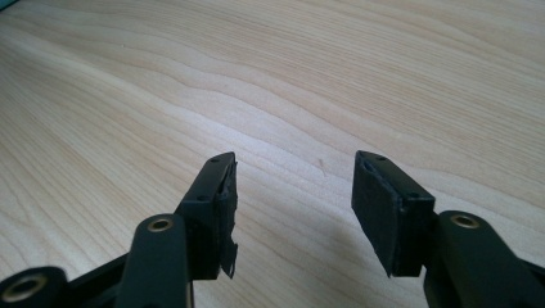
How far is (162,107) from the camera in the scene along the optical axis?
0.544 feet

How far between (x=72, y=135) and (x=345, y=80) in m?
0.162

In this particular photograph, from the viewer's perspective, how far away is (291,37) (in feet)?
0.617

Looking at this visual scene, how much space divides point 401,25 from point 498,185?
0.388ft

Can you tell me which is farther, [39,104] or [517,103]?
[39,104]

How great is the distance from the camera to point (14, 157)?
0.156 m

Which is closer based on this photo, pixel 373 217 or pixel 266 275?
pixel 373 217

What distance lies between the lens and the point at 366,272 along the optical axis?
11.2 cm

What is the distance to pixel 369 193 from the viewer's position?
8.3 centimetres

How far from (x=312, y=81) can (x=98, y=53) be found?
15.4 centimetres

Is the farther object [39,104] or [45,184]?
[39,104]

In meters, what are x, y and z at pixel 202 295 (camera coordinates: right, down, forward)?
(-0.028, 0.057, 0.111)

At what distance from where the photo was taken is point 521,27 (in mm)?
175

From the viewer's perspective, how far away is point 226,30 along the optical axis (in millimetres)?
198

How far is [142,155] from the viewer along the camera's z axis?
0.149 m

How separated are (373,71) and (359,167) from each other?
0.099m

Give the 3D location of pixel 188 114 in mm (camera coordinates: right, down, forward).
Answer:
(-48, -22, 161)

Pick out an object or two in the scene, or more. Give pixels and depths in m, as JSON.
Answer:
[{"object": "wood-grain table", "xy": [321, 77], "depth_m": 0.167}]
